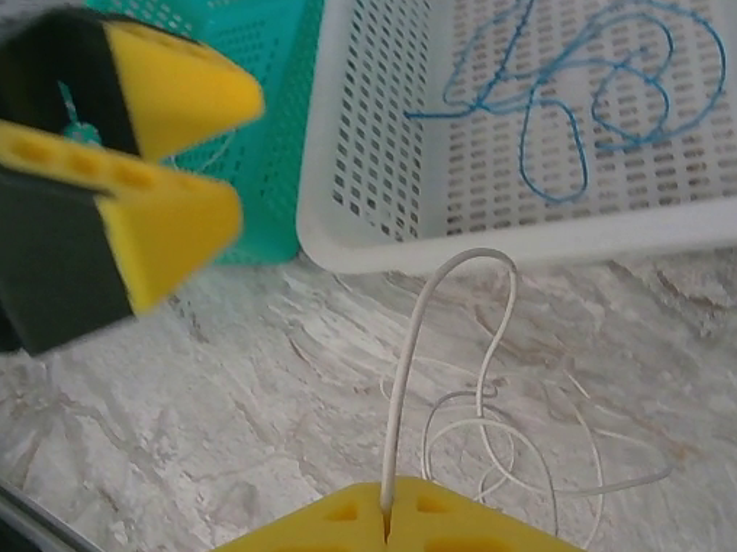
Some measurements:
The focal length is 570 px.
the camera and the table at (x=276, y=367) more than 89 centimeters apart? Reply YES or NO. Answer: NO
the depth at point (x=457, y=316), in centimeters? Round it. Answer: Around 35 centimeters.
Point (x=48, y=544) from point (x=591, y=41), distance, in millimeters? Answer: Straight line: 538 millimeters.
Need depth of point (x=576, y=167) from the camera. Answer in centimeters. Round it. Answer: 35 centimeters from the camera.
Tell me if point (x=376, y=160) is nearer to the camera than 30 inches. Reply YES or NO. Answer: YES
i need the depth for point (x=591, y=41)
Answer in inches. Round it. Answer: Roughly 15 inches from the viewpoint.
